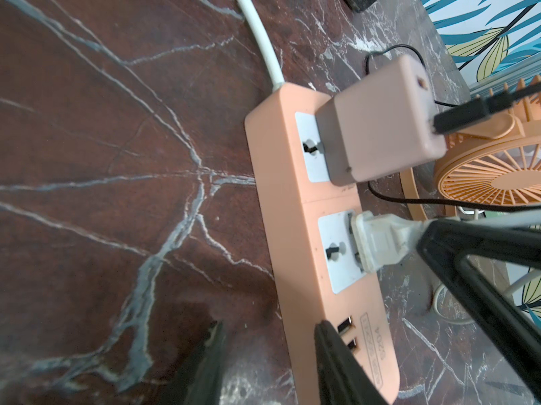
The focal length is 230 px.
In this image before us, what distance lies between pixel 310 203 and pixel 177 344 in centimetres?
7.7

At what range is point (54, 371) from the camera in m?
0.07

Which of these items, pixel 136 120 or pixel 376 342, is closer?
pixel 136 120

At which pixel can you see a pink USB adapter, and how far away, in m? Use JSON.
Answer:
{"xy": [380, 123], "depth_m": 0.095}

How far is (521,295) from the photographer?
21.01 inches

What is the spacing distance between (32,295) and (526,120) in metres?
0.32

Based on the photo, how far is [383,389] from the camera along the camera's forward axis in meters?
0.11

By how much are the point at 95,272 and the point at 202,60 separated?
4.13 inches

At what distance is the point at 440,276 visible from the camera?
9.0 cm

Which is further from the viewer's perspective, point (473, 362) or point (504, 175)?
point (473, 362)

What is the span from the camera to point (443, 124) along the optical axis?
8.8 centimetres

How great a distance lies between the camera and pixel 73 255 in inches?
2.95

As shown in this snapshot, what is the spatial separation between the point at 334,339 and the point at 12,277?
103 mm

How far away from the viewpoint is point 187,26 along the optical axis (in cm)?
11.8

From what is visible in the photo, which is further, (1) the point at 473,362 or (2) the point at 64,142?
(1) the point at 473,362

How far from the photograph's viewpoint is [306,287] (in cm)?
10.5

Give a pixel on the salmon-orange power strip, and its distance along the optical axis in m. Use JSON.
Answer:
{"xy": [300, 224], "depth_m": 0.105}

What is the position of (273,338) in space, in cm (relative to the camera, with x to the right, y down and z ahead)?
(0.1, 6.5, 11.6)

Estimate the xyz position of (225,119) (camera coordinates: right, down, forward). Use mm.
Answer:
(-24, -42, 122)
